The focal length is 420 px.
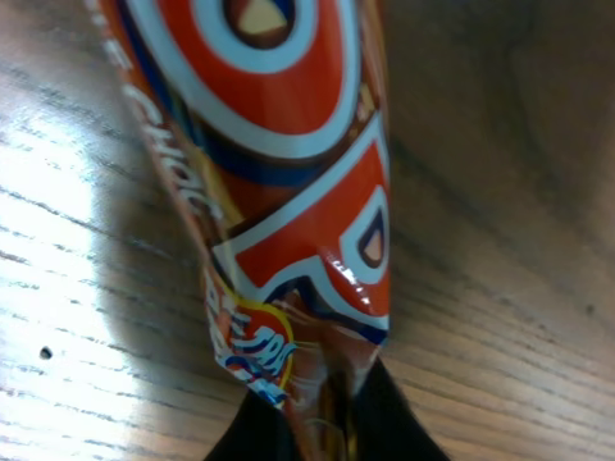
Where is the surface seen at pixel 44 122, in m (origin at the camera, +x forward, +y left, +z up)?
(0.069, 0.044, 0.018)

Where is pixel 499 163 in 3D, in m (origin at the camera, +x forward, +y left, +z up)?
(0.088, -0.041, 0.014)

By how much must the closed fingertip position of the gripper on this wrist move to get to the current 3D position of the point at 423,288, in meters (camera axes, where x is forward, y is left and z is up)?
(0.002, -0.026, 0.021)

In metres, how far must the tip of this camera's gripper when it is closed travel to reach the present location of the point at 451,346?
0.037

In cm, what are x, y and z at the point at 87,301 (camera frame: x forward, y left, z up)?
(8.3, 4.4, -1.4)

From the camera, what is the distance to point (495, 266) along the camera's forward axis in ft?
0.321

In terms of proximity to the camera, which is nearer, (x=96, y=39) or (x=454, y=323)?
(x=96, y=39)

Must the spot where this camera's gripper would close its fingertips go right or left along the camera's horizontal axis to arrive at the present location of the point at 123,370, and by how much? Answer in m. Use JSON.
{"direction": "left", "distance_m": 0.041}

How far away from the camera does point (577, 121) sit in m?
0.087

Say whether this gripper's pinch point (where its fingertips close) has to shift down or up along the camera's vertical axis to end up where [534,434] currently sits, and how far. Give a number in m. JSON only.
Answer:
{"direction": "down", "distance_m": 0.028}

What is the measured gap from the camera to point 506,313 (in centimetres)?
10.4

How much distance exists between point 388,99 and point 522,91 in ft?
0.093

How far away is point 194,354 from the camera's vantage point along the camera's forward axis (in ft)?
0.302

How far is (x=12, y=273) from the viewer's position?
78 mm

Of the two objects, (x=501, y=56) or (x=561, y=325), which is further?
(x=561, y=325)

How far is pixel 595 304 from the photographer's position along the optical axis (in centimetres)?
10.9

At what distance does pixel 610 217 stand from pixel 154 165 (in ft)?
0.341

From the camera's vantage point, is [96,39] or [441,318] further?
[441,318]

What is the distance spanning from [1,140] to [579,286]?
13.0 centimetres

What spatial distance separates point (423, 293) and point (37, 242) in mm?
81

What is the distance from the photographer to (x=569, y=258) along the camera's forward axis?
0.101 m

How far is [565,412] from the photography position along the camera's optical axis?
0.124m

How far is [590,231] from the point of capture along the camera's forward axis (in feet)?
0.325

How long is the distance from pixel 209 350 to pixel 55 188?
0.045 m

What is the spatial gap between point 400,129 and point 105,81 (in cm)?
5.3
